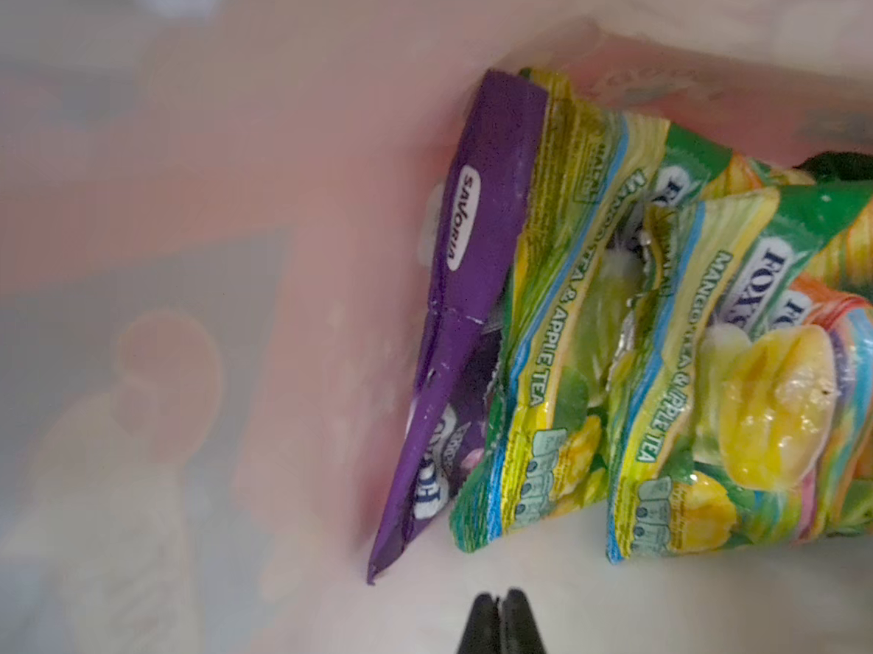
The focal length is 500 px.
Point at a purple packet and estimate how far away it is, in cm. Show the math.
Location: (493, 166)
Edges: (421, 531), (512, 75)
Size in the image = sqrt((512 - 421)**2 + (531 - 75)**2) = 465 px
Actual size ~ 11.7 cm
Depth = focal length * actual size / size in the image = 500 * 11.7 / 465 = 12.6 cm
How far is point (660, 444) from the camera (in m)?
0.152
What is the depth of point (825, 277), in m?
0.143
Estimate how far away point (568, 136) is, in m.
0.121
